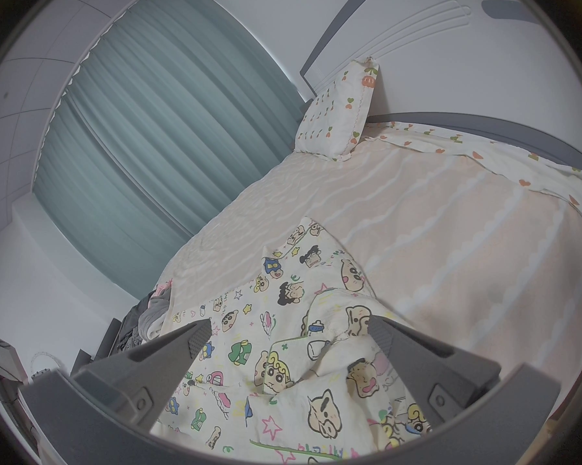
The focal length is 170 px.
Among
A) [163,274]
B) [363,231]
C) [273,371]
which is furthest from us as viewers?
[163,274]

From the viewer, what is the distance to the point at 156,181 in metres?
1.29

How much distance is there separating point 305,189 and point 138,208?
1.80 metres

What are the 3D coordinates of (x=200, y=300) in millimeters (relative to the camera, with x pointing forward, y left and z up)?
(455, 279, -208)

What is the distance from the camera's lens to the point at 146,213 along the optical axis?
1382 millimetres

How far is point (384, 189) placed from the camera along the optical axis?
0.32 meters

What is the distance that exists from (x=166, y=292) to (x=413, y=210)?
0.98 meters

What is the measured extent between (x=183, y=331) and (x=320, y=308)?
158 mm

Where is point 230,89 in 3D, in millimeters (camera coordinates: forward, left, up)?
(1099, 492, 1210)

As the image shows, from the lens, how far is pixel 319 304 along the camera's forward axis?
0.625ft

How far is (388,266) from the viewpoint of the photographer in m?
0.20

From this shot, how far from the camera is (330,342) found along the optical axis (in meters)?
0.17

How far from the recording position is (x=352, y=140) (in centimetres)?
52.3

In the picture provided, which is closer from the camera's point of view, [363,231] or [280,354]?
[280,354]

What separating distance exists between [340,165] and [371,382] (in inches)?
21.47

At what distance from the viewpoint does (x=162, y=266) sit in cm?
168.1

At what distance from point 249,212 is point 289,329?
62.1 centimetres

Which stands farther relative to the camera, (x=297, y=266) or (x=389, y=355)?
(x=297, y=266)

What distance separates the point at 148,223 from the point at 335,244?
1.96 meters

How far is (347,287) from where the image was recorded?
200 mm

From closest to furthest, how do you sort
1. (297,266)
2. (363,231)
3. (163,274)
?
(363,231)
(297,266)
(163,274)

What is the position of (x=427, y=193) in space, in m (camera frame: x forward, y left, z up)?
(0.236, -0.232, 0.067)

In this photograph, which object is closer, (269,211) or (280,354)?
(280,354)
